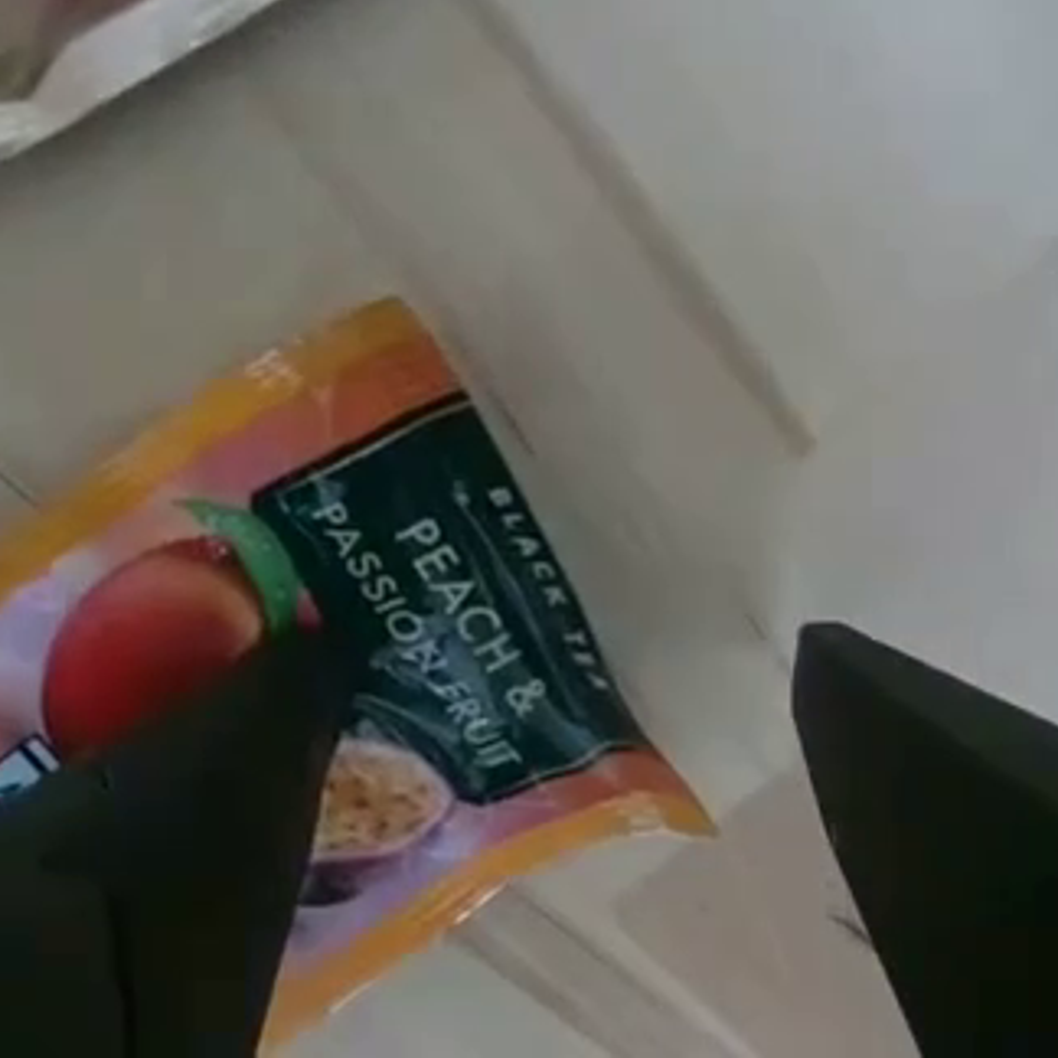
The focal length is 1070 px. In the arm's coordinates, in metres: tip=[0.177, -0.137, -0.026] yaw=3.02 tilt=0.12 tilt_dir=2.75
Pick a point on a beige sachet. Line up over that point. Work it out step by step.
Beige sachet: at (63, 14)
Spot straight below the gripper: (558, 652)
Error right in the image ≈ -0.039 m
Error up in the image ≈ 0.061 m
Image right, in the arm's axes = (cos(yaw), sin(yaw)) = (cos(3.02), sin(3.02)) = (-0.993, 0.121)
Image up, in the arm's axes = (-sin(yaw), cos(yaw)) = (-0.121, -0.993)
Move = error right × image right + error up × image up = -0.039 × (-0.993, 0.121) + 0.061 × (-0.121, -0.993) = (0.031, -0.065) m
New position = tip + move = (0.177, -0.137) + (0.031, -0.065) = (0.208, -0.202) m
Length of the move = √(0.031² + (-0.065)²) = 0.072 m
Already lined up (within 0.02 m)? 0.072 ≥ 0.02, so no
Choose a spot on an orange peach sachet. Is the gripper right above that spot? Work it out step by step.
Orange peach sachet: at (386, 618)
Spot straight below the gripper: (558, 652)
Error right in the image ≈ -0.019 m
Error up in the image ≈ 0.014 m
Image right, in the arm's axes = (cos(yaw), sin(yaw)) = (cos(3.02), sin(3.02)) = (-0.993, 0.121)
Image up, in the arm's axes = (-sin(yaw), cos(yaw)) = (-0.121, -0.993)
Move = error right × image right + error up × image up = -0.019 × (-0.993, 0.121) + 0.014 × (-0.121, -0.993) = (0.017, -0.016) m
New position = tip + move = (0.177, -0.137) + (0.017, -0.016) = (0.194, -0.153) m
Length of the move = √(0.017² + (-0.016)²) = 0.023 m
Lined up (within 0.02 m)? 0.023 ≥ 0.02, so no
